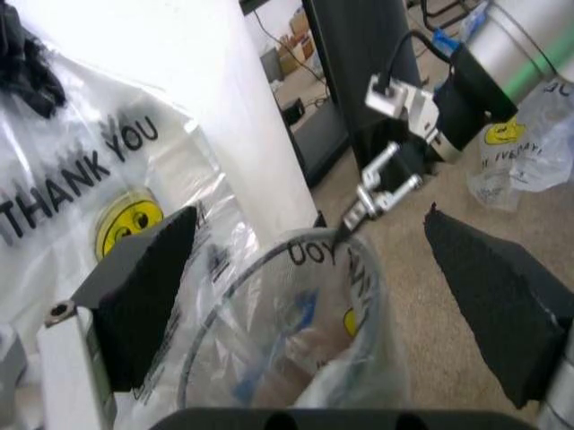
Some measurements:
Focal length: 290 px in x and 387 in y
Point [256, 76] sits 73.4 cm from the camera.
Of point [422, 322] and point [398, 245], the more distant from the viewpoint is point [398, 245].
From point [357, 55] to point [256, 76] it is 26.7 cm.
The estimated depth of point [195, 264] from the camera is 48.3 cm.
From the camera's viewpoint, the farther of point [62, 20] and point [29, 234] is point [62, 20].
